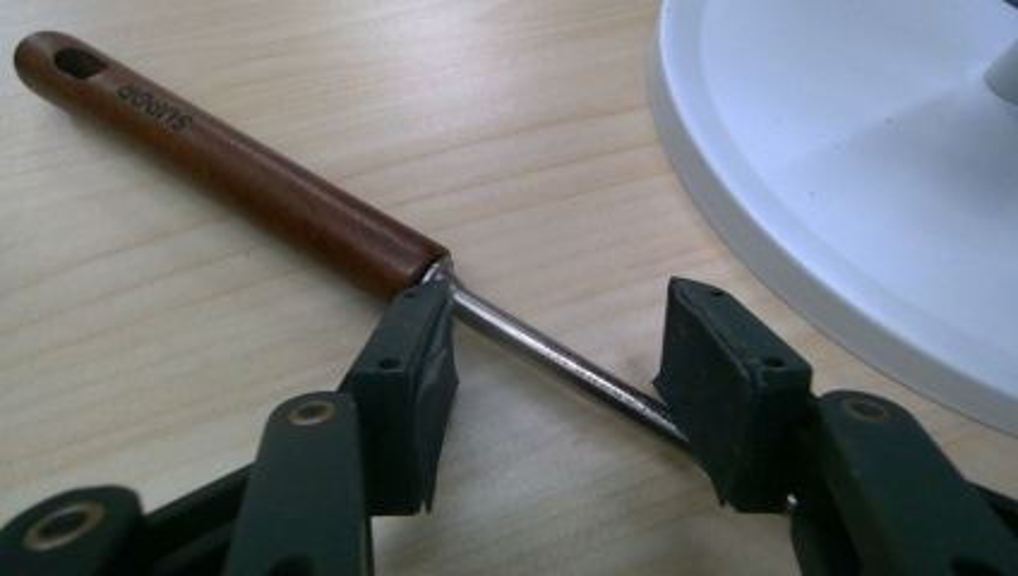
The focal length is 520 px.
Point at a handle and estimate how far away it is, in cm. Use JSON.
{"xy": [368, 246], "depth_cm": 9.9}
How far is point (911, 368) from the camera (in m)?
0.111
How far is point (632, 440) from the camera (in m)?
0.106
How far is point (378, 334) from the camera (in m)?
0.076
